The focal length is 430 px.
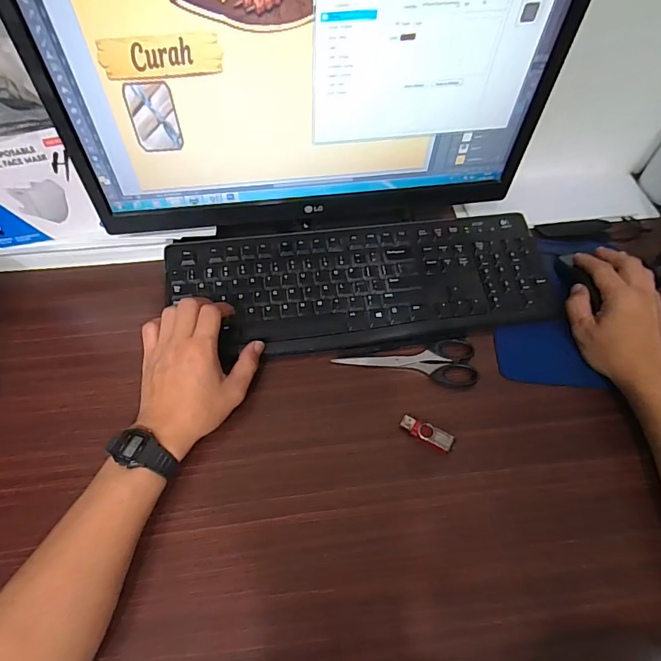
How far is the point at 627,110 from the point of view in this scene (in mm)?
662

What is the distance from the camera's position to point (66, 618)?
27.0 cm

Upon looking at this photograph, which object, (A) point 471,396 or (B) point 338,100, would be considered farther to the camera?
(A) point 471,396

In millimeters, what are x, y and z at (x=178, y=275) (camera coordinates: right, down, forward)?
(-177, -60, 490)

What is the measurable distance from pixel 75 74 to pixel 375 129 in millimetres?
253

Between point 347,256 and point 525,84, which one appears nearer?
point 525,84

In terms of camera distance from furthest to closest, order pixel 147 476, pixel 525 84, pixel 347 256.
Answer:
pixel 347 256 → pixel 525 84 → pixel 147 476

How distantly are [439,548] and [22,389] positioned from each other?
1.497 ft

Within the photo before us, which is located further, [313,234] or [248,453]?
[313,234]

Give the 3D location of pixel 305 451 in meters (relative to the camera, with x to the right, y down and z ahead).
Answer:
(-0.026, 0.121, 0.405)

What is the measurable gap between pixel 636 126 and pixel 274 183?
1.790 feet

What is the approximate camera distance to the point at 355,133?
42.4 cm

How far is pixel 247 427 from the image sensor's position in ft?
1.360

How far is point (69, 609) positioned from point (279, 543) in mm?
164

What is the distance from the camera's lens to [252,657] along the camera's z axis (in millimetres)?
315

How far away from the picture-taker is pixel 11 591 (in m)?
0.274

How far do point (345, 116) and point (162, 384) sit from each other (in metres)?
0.296

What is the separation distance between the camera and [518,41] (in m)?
0.389

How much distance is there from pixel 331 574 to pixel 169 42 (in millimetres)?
447

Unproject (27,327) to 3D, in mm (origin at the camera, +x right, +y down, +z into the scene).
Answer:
(-357, 0, 485)

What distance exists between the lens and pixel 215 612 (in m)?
0.327

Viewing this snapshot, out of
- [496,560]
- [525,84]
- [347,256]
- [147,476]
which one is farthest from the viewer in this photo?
[347,256]

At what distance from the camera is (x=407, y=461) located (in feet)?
1.324
